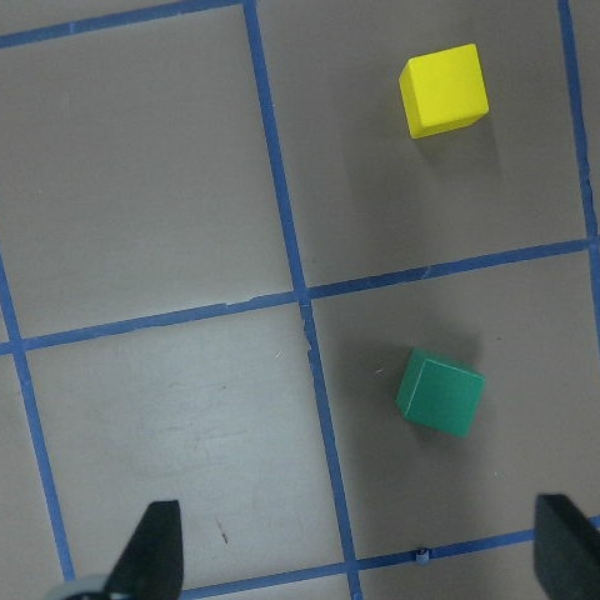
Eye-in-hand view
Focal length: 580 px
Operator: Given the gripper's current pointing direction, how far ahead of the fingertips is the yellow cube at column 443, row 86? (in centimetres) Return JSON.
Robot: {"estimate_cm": 27.2}
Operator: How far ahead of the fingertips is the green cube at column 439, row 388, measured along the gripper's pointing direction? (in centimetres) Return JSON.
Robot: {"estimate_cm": 26.9}
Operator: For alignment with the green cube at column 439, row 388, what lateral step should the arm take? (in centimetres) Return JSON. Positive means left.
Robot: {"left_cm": -8.5}
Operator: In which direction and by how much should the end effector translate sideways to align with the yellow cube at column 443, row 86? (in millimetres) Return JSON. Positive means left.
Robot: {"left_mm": -84}
